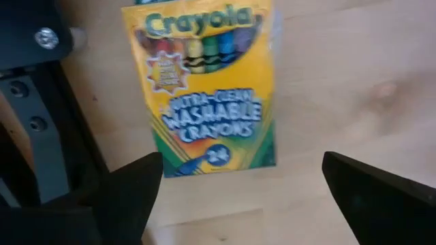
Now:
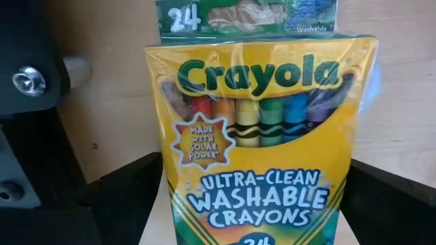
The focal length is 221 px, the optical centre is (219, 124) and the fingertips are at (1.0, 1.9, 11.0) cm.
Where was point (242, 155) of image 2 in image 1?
[195, 80]
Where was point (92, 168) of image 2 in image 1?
[94, 118]
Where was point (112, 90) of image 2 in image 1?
[103, 53]
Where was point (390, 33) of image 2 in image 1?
out of view
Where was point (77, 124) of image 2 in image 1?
[80, 82]
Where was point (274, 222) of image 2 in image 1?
[227, 135]
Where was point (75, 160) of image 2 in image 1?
[81, 113]
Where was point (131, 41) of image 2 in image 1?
[115, 14]
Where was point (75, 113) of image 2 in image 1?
[78, 73]
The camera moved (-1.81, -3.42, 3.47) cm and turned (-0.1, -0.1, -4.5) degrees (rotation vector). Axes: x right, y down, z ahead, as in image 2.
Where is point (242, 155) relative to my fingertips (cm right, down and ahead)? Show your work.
Match in image 1: (195, 80)
Lens distortion: small
Without the rotation = (195, 80) rotated by (0.1, 0.1, 4.5) degrees = (199, 78)
Disparity in y = 78 − 155 = -77 px
Pixels from centre = 78 − 124 = -46 px
Depth = (focal length × move down − pixels from centre × move ahead) / disparity = (221 × (-3.42) − (-46) × 3.47) / (-77) = (-755.82 − (-159.62)) / (-77) = -596.2 / (-77) = 7.7 cm
Right of the camera = (x − centre x) × depth / focal length = (242 − 219) × 7.7 / 221 = 0.8 cm
Down from the camera = (y − centre y) × depth / focal length = (155 − 124) × 7.7 / 221 = 1.1 cm
Offset = (right, down, depth) − fingertips = (0.8, 1.1, 7.7) − (1.0, 1.9, 11.0) = (-0.2, -0.8, -3.3) cm
Would closing now pinch that exact spot? no
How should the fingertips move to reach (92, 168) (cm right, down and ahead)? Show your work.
Match in image 1: (94, 118)
Lens distortion: small
Without the rotation = (94, 118) rotated by (0.1, 0.1, 4.5) degrees = (95, 108)
Disparity in y = 108 − 168 = -60 px
Pixels from centre = 108 − 124 = -16 px
Depth = (focal length × move down − pixels from centre × move ahead) / disparity = (221 × (-3.42) − (-16) × 3.47) / (-60) = (-755.82 − (-55.52)) / (-60) = -700.3 / (-60) = 11.7 cm
Right of the camera = (x − centre x) × depth / focal length = (92 − 219) × 11.7 / 221 = -6.7 cm
Down from the camera = (y − centre y) × depth / focal length = (168 − 124) × 11.7 / 221 = 2.3 cm
Offset = (right, down, depth) − fingertips = (-6.7, 2.3, 11.7) − (1.0, 1.9, 11.0) = (-7.7, 0.4, 0.7) cm
Would closing now pinch that exact spot? no
